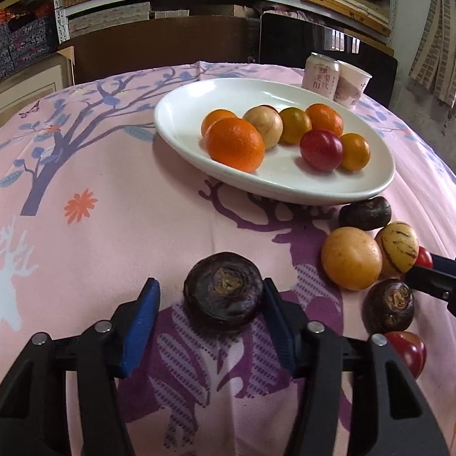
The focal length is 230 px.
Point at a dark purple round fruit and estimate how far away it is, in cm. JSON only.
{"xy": [223, 288], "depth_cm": 10.2}
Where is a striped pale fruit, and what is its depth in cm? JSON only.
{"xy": [396, 240], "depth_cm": 11.4}
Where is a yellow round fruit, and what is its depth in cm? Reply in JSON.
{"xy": [349, 253], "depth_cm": 11.3}
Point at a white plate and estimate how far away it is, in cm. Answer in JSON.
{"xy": [280, 175], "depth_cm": 17.8}
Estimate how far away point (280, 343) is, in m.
0.08
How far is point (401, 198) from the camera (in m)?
0.18
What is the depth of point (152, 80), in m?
0.35
